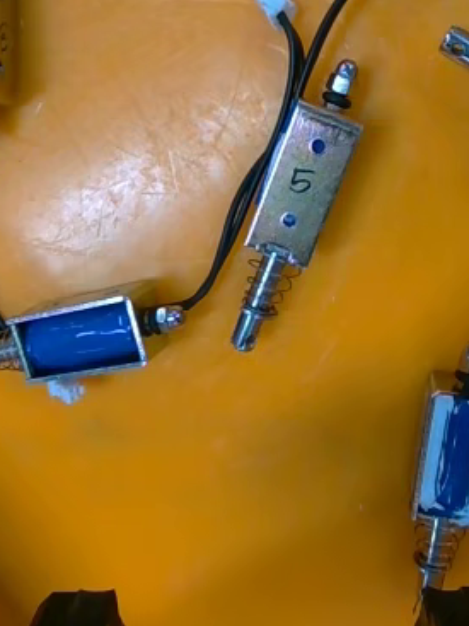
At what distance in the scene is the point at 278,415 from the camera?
15.7 centimetres

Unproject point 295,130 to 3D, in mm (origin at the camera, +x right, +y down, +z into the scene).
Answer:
(11, -34, 124)

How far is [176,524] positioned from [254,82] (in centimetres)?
10.7

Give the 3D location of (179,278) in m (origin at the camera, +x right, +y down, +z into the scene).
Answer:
(-0.012, -0.008, 0.153)

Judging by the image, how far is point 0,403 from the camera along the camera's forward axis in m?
0.172

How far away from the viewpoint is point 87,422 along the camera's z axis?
0.168m

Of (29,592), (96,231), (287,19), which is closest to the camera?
(287,19)

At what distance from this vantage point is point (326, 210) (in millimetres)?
128

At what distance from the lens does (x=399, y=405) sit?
150mm

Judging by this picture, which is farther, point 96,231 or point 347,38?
point 96,231

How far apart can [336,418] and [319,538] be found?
0.032 m

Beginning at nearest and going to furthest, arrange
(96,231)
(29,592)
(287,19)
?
(287,19)
(96,231)
(29,592)

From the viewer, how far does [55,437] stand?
0.171m

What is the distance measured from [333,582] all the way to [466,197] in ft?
0.322

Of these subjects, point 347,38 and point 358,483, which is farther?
point 358,483

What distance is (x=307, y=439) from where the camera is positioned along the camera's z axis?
15.7 centimetres

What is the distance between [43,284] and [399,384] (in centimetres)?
8.6

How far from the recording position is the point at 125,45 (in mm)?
142

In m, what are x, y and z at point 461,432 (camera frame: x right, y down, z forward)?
(0.047, 0.025, 0.136)

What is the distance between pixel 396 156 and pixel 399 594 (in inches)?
4.12

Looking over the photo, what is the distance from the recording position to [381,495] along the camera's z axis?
15.7 cm

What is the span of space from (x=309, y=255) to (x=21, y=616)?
0.131 m

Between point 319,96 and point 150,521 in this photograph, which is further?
point 150,521
